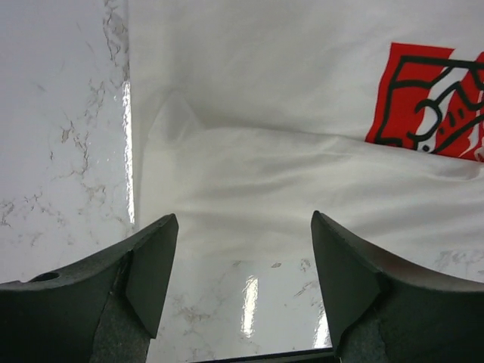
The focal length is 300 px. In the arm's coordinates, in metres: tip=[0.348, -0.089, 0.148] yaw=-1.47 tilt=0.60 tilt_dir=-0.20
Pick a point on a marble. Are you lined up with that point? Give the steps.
Marble: at (66, 192)
Going straight down, the gripper lands at: (216, 159)
Offset right in the picture ≈ -0.133 m
Offset up in the picture ≈ -0.023 m
Picture right, in the arm's axes = (cos(yaw), sin(yaw)) = (cos(-1.47), sin(-1.47)) = (0.101, -0.995)
Picture up, in the arm's axes = (-sin(yaw), cos(yaw)) = (0.995, 0.101)
Move = offset right × picture right + offset up × picture up = -0.133 × (0.101, -0.995) + (-0.023) × (0.995, 0.101) = (-0.036, 0.130) m
New position = tip + move = (0.348, -0.089) + (-0.036, 0.130) = (0.312, 0.041) m
Distance to move = √((-0.036)² + 0.130²) = 0.135 m
Lined up (within 0.02 m)? 0.135 ≥ 0.02, so no
